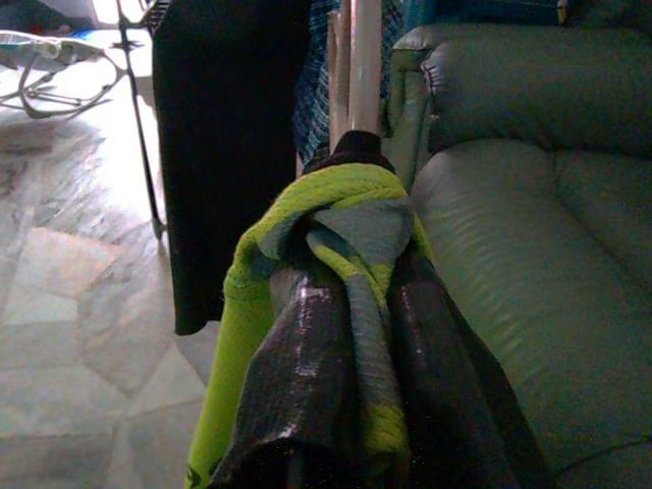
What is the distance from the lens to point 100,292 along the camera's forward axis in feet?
3.66

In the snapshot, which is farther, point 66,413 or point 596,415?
point 66,413

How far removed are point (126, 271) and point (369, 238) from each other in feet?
4.11

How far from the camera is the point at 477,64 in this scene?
0.85 metres

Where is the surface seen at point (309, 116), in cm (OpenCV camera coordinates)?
(-2.8, -20.8, 68.8)

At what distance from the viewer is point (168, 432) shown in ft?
2.78

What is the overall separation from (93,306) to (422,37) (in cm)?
107.7

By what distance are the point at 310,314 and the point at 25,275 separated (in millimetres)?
1384

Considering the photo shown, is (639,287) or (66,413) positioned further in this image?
(66,413)

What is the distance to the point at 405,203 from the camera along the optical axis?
0.261 feet

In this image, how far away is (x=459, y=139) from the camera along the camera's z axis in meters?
0.84

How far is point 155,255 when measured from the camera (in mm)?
1235

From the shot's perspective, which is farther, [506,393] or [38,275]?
[38,275]

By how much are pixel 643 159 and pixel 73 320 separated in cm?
139.9

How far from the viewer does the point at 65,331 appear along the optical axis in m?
1.02

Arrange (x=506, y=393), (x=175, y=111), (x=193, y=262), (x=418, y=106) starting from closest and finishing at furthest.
(x=506, y=393) < (x=175, y=111) < (x=193, y=262) < (x=418, y=106)

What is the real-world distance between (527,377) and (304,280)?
21.06 inches

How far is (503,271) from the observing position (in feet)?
1.93

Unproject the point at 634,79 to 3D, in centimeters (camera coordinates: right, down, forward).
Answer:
(65.7, -34.4, 87.6)

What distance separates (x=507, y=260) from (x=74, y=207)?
139.1 cm

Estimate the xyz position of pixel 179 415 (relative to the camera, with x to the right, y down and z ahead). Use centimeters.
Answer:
(-31.1, 37.0, 87.4)

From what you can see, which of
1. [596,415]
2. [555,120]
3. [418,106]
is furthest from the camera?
[418,106]

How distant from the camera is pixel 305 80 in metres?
0.70
